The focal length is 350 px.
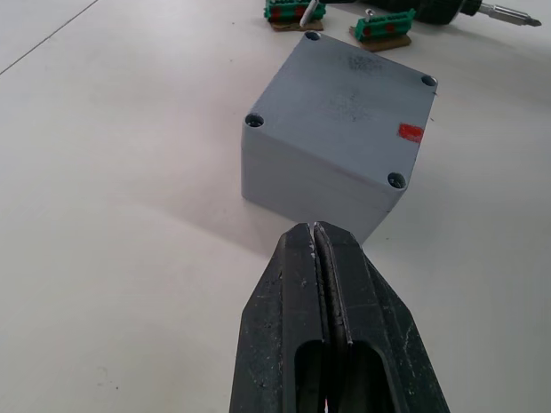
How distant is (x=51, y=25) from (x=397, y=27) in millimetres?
234

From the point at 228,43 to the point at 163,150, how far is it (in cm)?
10.1

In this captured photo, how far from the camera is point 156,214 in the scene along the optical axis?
16.3 centimetres

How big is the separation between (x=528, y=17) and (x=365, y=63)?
0.635 feet

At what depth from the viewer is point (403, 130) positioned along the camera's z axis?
139mm

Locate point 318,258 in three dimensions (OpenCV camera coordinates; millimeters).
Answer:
(9, 11, 76)

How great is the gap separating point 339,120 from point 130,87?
132 mm

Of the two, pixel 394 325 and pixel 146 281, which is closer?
pixel 394 325

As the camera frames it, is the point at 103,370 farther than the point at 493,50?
No

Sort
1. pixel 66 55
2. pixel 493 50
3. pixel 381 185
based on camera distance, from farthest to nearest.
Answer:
1. pixel 493 50
2. pixel 66 55
3. pixel 381 185

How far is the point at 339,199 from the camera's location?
141 millimetres

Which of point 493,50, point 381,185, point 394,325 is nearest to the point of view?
point 394,325

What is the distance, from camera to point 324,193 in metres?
0.142

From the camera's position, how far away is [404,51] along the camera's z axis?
25.3 cm

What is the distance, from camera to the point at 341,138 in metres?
0.133

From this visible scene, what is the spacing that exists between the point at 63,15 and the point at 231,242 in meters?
0.201

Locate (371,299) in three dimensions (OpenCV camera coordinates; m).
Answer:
(0.018, 0.017, 0.064)

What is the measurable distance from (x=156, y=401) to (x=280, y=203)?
0.301ft

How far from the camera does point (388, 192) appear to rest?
0.412ft

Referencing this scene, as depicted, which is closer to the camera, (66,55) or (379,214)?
(379,214)

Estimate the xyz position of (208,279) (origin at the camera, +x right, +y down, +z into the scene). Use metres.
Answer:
(-0.029, 0.031, 0.150)

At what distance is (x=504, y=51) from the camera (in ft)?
0.874

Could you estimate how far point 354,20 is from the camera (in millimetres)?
264
